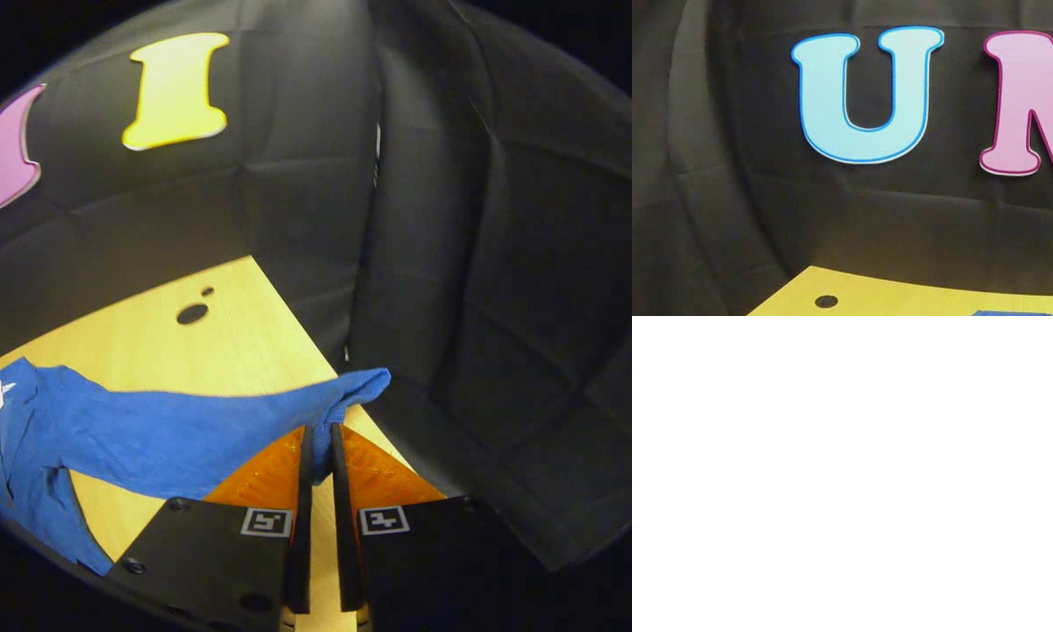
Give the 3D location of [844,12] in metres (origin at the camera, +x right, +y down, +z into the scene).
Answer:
(-0.031, -0.348, 0.646)

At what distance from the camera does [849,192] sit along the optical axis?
741 millimetres

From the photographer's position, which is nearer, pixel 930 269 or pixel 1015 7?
pixel 1015 7

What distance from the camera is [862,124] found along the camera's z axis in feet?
2.214

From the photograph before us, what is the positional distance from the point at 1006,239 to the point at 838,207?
398mm

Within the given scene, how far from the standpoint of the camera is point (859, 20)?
63.3cm

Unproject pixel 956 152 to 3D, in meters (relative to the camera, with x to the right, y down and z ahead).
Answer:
(0.218, -0.012, 0.591)

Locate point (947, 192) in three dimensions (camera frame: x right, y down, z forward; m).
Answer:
(0.210, 0.078, 0.620)

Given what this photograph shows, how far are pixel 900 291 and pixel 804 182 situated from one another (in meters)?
0.376

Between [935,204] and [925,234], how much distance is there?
0.293ft

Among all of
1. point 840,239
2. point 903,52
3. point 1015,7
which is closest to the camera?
point 1015,7

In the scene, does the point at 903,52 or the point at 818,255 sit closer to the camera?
the point at 903,52

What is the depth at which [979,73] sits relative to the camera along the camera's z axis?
53.6cm

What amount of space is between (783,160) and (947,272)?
50.6 centimetres

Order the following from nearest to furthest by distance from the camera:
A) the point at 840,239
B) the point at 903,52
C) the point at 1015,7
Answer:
1. the point at 1015,7
2. the point at 903,52
3. the point at 840,239

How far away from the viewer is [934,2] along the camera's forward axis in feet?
1.818

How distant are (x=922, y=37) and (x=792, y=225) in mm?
620

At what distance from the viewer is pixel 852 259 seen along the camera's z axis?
805 mm

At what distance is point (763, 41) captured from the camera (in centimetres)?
76.6

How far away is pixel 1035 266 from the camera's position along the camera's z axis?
0.557 m

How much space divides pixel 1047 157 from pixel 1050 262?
0.268 meters

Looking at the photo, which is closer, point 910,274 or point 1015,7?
point 1015,7

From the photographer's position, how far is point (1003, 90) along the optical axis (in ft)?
1.668
